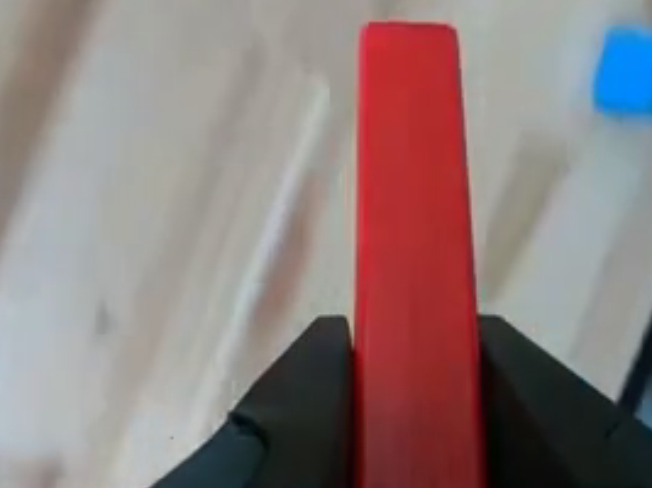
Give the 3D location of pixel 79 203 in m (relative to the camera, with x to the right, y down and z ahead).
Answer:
(-0.078, -0.013, 0.250)

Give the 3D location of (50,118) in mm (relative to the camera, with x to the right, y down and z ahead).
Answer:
(-83, -38, 239)

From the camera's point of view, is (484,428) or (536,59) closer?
(484,428)

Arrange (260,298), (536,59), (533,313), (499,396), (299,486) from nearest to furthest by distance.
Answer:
(299,486) < (499,396) < (260,298) < (536,59) < (533,313)

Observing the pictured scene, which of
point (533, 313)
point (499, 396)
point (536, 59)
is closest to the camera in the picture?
point (499, 396)

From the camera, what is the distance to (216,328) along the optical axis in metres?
0.286

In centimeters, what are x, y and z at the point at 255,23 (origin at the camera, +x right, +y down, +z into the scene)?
(-2.4, -7.4, 26.3)

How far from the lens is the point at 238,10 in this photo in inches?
10.20

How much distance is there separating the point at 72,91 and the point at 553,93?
20.2cm

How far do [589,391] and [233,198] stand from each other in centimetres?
20.6

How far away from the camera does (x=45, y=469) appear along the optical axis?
0.876 feet

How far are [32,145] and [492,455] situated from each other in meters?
0.195

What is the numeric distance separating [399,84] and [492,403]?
4.2 cm

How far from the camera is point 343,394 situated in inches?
3.22

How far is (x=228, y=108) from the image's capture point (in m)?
0.267

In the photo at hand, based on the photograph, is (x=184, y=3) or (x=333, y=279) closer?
(x=184, y=3)

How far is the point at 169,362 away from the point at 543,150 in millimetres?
183

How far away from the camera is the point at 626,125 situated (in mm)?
367

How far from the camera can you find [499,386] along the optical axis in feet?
0.278

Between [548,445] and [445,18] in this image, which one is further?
[445,18]

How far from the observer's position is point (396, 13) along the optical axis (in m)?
0.290

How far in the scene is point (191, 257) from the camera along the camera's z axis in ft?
0.899
